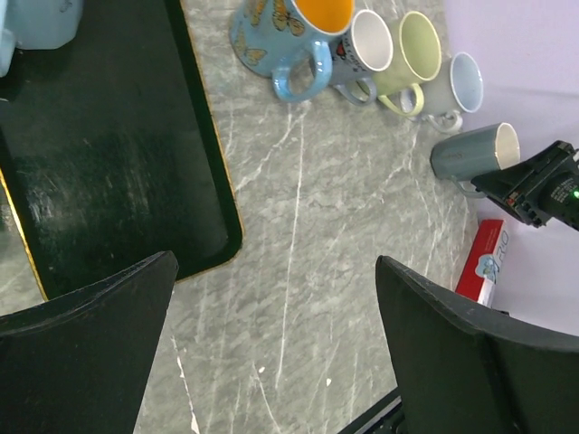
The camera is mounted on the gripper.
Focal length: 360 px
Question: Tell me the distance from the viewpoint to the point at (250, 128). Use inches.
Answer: 16.0 inches from the camera.

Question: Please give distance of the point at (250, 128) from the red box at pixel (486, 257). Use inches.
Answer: That's roughly 19.5 inches.

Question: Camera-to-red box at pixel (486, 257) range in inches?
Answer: Around 25.1 inches.

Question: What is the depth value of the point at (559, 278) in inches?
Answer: The depth is 25.5 inches.

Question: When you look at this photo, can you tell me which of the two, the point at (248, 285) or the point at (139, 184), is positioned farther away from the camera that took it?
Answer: It's the point at (248, 285).

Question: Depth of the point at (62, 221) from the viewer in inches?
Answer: 11.7 inches from the camera.

